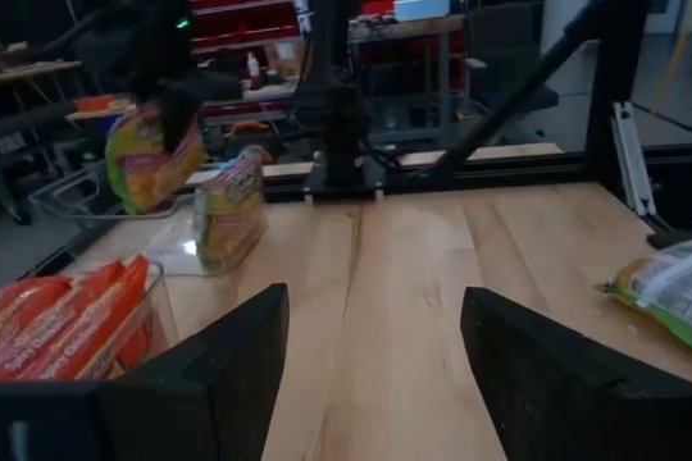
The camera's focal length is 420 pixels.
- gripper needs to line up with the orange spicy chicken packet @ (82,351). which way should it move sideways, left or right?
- left
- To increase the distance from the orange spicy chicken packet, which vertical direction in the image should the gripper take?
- up
